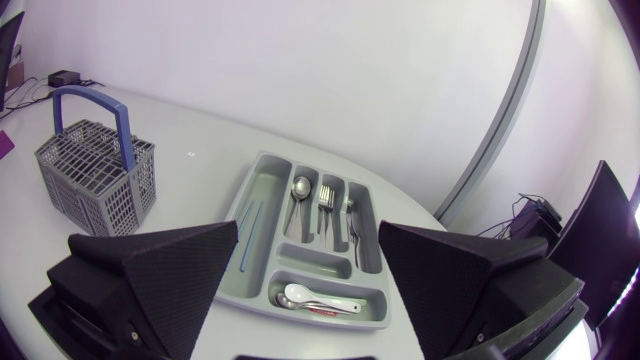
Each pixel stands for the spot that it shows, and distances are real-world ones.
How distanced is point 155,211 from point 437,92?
87.9cm

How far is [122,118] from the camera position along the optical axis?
20.2 centimetres

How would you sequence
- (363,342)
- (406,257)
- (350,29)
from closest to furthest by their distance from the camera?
1. (406,257)
2. (363,342)
3. (350,29)

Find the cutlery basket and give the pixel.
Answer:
(95,175)

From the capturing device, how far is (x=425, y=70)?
25.59 inches

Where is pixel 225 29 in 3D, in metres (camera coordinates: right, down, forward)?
(-0.277, -0.452, 0.602)

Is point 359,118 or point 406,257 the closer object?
point 406,257

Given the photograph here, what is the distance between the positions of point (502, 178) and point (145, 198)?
1.343m

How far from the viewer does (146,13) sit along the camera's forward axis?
1.752 ft

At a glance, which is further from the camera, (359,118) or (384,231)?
(359,118)

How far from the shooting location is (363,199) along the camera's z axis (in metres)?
0.535

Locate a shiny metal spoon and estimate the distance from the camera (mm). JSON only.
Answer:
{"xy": [299, 190], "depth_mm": 514}

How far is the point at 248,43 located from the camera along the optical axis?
629mm

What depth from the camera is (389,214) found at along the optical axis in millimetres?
589

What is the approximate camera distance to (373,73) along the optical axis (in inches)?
26.41

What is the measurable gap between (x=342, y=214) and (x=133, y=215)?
15.92 inches

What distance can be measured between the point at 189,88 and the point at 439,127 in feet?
3.055

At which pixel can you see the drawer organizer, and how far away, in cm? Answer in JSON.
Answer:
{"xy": [254, 216], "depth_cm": 42.4}

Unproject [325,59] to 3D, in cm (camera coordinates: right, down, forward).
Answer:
(4.6, -34.2, 65.5)

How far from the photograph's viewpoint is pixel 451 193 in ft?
2.124
